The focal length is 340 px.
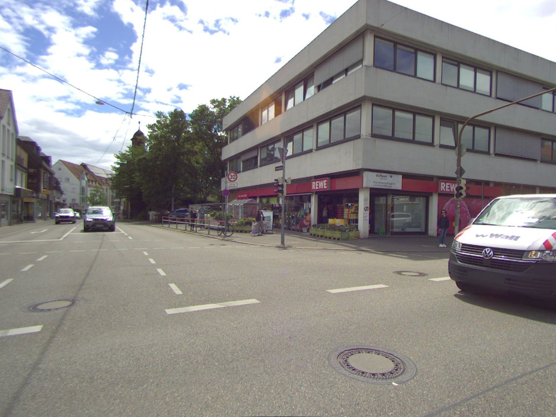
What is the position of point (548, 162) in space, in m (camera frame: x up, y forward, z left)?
(3.26, 24.88, -19.90)

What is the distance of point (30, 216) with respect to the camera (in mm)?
39962

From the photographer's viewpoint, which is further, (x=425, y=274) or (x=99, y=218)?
(x=99, y=218)

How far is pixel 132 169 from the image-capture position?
5238 centimetres

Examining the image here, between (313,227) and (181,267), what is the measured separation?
12.7 meters

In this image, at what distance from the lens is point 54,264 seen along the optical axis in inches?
342

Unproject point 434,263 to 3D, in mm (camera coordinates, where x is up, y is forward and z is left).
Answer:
(-1555, 10054, -4629)

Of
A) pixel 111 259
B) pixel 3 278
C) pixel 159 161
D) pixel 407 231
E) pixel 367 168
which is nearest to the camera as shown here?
pixel 3 278

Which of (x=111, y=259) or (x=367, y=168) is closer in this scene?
(x=111, y=259)

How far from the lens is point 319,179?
70.8 feet

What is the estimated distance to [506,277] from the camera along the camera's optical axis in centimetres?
582

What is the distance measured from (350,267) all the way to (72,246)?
9962mm

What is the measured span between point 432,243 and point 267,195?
17181 mm

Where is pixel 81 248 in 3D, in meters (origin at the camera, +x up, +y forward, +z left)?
(-1.35, 11.96, 6.82)

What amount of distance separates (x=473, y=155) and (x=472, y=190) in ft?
6.97

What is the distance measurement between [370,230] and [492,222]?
1417 cm

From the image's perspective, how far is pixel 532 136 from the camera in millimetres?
24632

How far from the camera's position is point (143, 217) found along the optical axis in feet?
171

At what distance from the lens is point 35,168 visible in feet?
132

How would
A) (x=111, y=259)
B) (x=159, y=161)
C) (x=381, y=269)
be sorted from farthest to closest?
(x=159, y=161) > (x=111, y=259) > (x=381, y=269)

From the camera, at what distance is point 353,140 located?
59.6 ft

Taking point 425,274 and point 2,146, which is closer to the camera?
point 425,274

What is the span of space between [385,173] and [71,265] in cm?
1527
